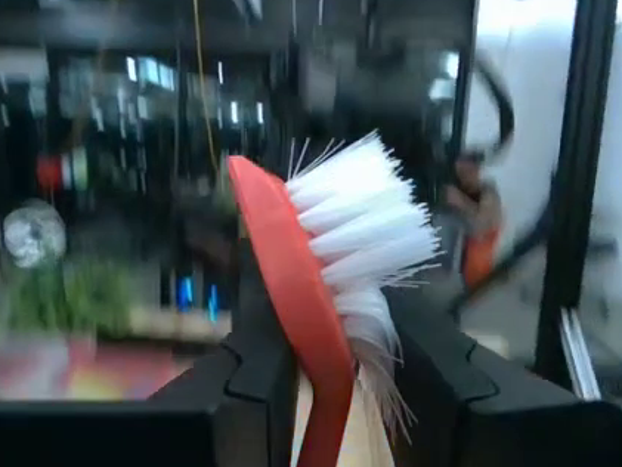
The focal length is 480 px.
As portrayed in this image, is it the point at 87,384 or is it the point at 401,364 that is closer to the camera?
the point at 401,364

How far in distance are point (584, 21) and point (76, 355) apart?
27.65 inches

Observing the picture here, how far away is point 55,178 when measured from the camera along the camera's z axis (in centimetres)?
408.9

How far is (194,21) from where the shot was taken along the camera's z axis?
378.3 cm

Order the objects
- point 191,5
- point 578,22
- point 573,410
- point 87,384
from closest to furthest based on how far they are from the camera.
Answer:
point 573,410 < point 87,384 < point 578,22 < point 191,5

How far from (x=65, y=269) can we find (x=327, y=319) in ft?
1.85

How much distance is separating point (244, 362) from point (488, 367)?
35 mm

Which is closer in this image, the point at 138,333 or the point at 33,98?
the point at 138,333

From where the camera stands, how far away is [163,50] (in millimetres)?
3838

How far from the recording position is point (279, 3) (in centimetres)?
368.5

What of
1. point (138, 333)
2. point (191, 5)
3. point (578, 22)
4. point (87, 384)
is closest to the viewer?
point (87, 384)

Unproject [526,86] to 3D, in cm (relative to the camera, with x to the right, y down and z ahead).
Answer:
(158.0, -107.9, 353.9)

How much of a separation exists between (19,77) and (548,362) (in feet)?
15.46

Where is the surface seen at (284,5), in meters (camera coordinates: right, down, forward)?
(-0.210, -1.784, 3.688)

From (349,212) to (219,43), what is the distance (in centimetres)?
406.3

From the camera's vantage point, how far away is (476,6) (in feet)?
11.60

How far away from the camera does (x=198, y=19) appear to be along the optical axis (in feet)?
12.40

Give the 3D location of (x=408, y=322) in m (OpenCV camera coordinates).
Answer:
(0.017, 0.016, 0.085)

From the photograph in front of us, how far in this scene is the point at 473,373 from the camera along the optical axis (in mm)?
69

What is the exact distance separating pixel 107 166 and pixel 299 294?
14.306 ft

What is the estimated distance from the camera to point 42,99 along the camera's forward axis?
4036 mm

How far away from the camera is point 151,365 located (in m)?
0.51

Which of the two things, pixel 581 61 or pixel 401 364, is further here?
pixel 581 61
